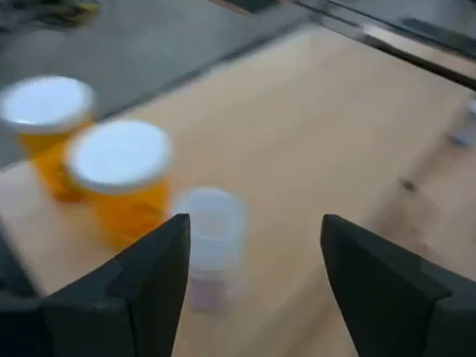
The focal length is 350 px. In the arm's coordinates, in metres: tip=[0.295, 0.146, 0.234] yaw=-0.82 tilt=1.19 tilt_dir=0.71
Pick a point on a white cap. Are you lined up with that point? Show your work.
White cap: at (43, 105)
Spot straight below the gripper: (232, 338)
Error right in the image ≈ -0.104 m
Error up in the image ≈ 0.086 m
Image right, in the arm's axes = (cos(yaw), sin(yaw)) = (cos(-0.82), sin(-0.82)) = (0.682, -0.731)
Image up, in the arm's axes = (-sin(yaw), cos(yaw)) = (0.731, 0.682)
Move = error right × image right + error up × image up = -0.104 × (0.682, -0.731) + 0.086 × (0.731, 0.682) = (-0.008, 0.135) m
New position = tip + move = (0.295, 0.146) + (-0.008, 0.135) = (0.287, 0.281) m
Distance to move = √((-0.008)² + 0.135²) = 0.135 m
Lined up (within 0.02 m)? 0.135 ≥ 0.02, so no
